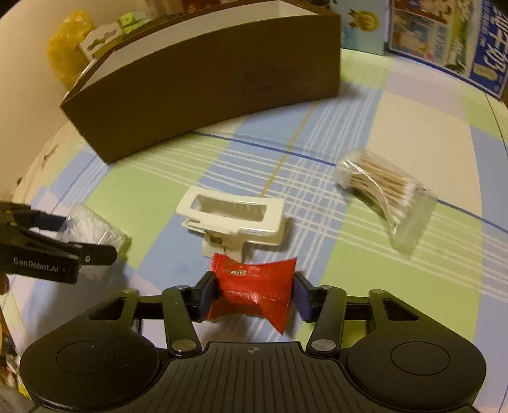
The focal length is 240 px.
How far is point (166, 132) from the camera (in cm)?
27.3
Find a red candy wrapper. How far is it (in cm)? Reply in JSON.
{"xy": [256, 288], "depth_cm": 13.5}
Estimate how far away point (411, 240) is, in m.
0.164
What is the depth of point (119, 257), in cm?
20.6
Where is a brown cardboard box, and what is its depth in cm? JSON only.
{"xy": [214, 65], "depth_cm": 21.0}
